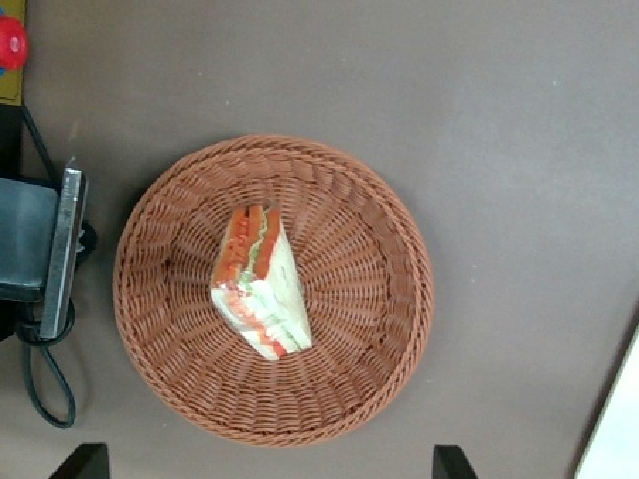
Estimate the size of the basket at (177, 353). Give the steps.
Actual span ≈ 29.2 cm
Edge pixels: (113, 291), (433, 291)
Span in pixels = 433 − 113 = 320 px
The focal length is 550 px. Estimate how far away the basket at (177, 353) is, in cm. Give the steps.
Distance from the camera = focal length × actual span / span in pixels = 550 × 29.2 / 320 = 50.2 cm
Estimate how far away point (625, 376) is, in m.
0.554
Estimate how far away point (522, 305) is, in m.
0.548
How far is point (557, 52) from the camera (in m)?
0.494
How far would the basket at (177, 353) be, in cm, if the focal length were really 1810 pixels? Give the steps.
Distance from the camera = focal length × actual span / span in pixels = 1810 × 29.2 / 320 = 165.2 cm
